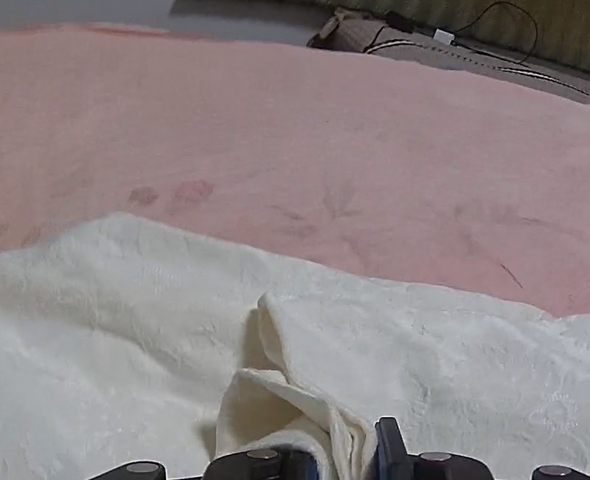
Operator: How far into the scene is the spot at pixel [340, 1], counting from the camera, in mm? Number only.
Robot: 1330
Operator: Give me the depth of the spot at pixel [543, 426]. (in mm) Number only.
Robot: 147
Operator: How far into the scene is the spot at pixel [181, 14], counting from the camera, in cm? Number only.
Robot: 132.9
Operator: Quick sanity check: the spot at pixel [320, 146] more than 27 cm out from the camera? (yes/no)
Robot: Yes.
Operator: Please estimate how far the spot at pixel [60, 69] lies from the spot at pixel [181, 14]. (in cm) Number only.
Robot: 99.0
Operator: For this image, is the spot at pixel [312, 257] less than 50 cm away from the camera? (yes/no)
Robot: Yes.
